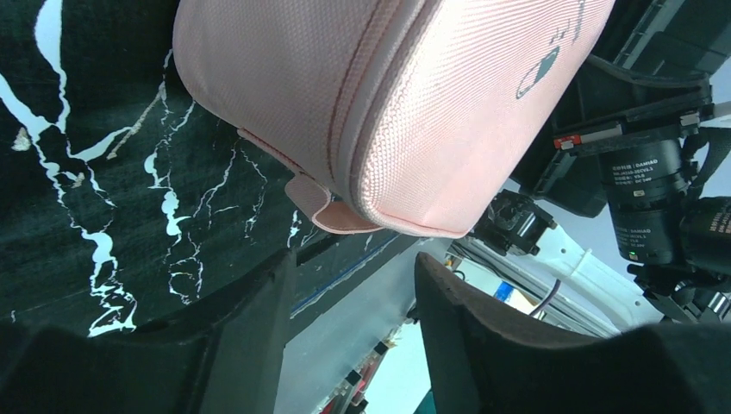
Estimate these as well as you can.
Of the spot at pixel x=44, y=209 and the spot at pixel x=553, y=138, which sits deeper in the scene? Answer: The spot at pixel x=553, y=138.
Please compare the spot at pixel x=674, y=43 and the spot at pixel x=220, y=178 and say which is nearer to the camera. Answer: The spot at pixel x=220, y=178.
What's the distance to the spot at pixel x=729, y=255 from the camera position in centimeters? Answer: 25.1 cm.
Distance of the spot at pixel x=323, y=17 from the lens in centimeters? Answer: 9.5 cm.
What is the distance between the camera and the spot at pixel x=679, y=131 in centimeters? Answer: 26.2 cm.
